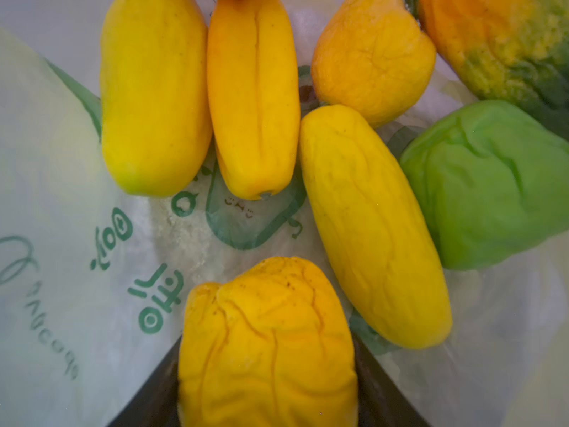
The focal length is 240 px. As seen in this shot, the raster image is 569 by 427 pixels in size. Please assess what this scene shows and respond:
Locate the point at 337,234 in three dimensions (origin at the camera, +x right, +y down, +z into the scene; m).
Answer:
(0.024, 0.009, 0.114)

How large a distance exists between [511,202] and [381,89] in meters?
0.07

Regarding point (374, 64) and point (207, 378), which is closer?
point (207, 378)

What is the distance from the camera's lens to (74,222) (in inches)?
5.01

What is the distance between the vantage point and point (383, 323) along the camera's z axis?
0.371ft

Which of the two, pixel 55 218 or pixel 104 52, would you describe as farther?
pixel 55 218

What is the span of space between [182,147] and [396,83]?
109 millimetres

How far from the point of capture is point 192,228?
137mm

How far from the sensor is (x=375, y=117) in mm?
133

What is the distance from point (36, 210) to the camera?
0.12 metres

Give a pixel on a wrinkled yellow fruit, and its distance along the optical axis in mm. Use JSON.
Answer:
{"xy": [267, 343], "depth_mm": 66}

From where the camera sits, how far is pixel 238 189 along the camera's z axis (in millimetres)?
117

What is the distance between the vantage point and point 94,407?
4.39 inches

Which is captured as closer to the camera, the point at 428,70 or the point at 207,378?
the point at 207,378

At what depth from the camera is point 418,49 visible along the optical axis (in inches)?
4.67

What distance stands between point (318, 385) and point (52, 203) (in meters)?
0.16

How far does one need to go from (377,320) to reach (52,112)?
0.22 m

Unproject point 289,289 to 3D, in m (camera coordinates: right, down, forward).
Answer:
(0.001, 0.022, 0.075)
